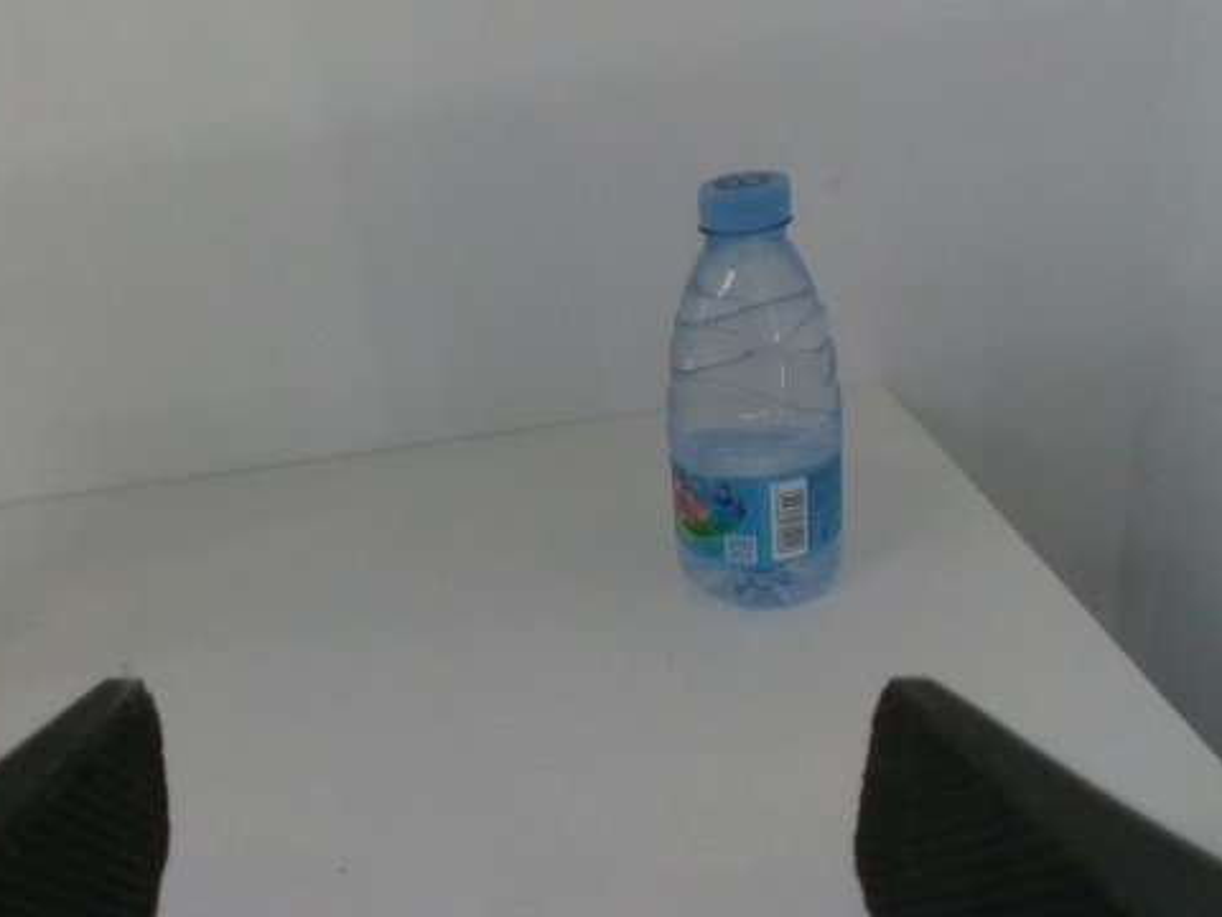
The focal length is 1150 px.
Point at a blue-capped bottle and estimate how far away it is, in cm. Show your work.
Location: (754, 406)
Opposite edges: (754, 171), (754, 607)
Span in the image = 607 − 171 = 436 px
Physical span ≈ 16.4 cm
Depth = focal length × physical span / span in the image = 1150 × 16.4 / 436 = 43.3 cm
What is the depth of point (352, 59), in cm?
55.7
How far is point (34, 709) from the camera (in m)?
0.46
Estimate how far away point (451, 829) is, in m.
0.37
